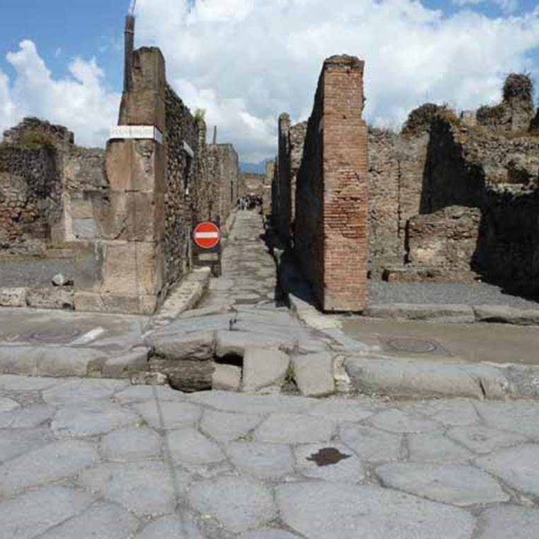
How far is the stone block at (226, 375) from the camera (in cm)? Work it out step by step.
Edge pixels: (211, 377), (241, 377)
Actual size ~ 25.1 cm
Apparent size = 241 - 211 = 30 px
Focal length ~ 510 px
Distance from the camera = focal length * actual size / apparent size = 510 * 25.1 / 30 = 426.7 cm
